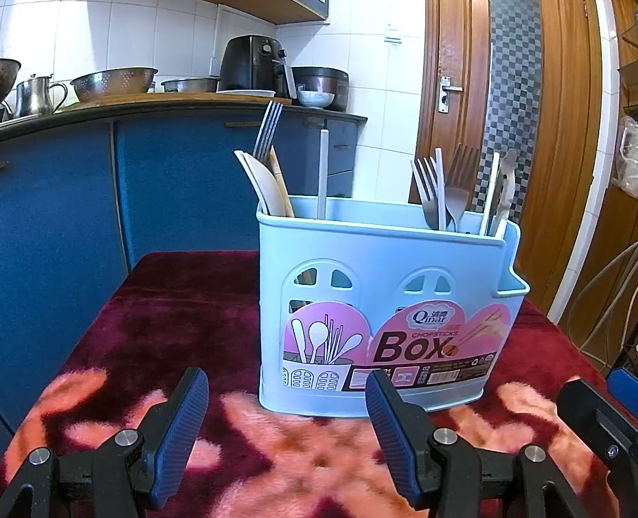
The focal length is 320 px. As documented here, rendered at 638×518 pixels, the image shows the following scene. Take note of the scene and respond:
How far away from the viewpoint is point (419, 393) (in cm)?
21.4

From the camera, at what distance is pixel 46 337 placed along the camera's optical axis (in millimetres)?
401

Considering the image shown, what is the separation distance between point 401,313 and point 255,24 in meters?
1.73

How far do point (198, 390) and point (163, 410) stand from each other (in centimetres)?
2.1

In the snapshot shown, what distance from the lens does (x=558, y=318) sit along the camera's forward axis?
1.26 metres

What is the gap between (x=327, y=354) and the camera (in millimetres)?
190

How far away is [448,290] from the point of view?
182mm

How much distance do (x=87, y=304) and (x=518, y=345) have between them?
685 millimetres

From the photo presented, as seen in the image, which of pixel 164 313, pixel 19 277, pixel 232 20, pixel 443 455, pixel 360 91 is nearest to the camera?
pixel 443 455

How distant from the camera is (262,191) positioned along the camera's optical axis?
0.17 meters

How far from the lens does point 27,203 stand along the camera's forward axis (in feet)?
1.10

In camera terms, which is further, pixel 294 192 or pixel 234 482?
pixel 294 192

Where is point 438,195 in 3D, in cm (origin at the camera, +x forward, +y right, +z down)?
(22.1, 8.7, -4.7)

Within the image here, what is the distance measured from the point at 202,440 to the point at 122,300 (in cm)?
22.3

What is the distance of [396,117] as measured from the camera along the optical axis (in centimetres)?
142.7

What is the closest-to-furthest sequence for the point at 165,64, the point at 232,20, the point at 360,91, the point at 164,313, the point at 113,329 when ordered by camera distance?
the point at 113,329 < the point at 164,313 < the point at 165,64 < the point at 232,20 < the point at 360,91

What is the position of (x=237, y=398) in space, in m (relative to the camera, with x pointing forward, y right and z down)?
(0.216, -0.059, 0.102)

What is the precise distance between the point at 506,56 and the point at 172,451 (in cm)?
168.7

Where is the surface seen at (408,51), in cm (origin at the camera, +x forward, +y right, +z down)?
(126.8, 44.6, -100.2)

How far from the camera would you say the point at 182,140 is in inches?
23.88

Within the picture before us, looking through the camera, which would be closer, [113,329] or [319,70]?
[113,329]

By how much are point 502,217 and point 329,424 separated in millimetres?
207

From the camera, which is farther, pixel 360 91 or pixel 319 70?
pixel 360 91
